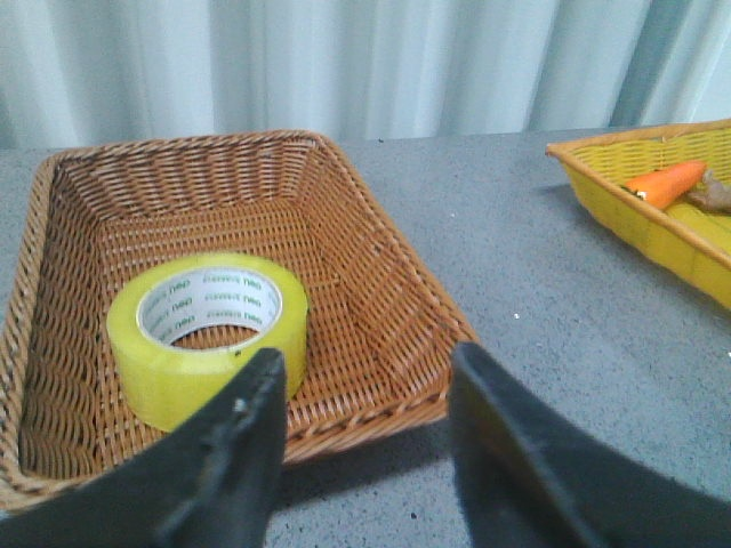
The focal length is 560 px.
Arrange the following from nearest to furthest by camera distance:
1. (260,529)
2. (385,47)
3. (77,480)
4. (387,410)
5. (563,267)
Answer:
(260,529), (77,480), (387,410), (563,267), (385,47)

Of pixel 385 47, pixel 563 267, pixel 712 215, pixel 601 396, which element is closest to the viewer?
pixel 601 396

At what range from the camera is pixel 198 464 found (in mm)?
68

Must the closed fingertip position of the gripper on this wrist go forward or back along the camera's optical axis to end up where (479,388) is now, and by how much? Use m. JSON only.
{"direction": "back", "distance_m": 0.025}

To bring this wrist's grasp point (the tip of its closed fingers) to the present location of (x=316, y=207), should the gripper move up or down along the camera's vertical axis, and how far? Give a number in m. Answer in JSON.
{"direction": "up", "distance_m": 0.071}

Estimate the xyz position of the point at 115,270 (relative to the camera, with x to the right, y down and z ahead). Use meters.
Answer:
(-0.185, 0.014, 0.418)

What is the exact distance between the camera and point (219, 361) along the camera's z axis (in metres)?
0.288

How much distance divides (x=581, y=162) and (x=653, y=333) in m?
0.176

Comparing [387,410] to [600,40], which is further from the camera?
[600,40]

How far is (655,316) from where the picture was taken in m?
0.447

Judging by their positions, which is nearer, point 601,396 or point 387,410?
point 387,410

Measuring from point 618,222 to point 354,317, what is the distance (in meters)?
0.270

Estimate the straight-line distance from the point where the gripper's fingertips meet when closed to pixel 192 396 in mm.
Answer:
197

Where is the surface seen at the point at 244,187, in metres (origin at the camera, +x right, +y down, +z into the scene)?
(-0.110, -0.058, 0.512)

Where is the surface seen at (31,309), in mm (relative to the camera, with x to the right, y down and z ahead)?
(-180, 32, 306)

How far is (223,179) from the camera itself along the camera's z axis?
1.644 feet

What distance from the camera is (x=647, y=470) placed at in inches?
2.68

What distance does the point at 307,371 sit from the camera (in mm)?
352

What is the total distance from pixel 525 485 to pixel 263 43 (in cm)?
64.0

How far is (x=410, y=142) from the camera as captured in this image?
68.9 cm

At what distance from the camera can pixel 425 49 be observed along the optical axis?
0.687m

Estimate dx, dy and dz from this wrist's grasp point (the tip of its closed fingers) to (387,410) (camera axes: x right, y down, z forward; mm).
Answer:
(11, 43, 154)

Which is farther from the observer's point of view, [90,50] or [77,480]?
[90,50]

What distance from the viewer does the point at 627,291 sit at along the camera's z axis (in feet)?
1.546

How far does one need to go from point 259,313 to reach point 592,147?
38.0cm

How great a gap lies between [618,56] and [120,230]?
2.148 feet

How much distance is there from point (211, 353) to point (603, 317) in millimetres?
304
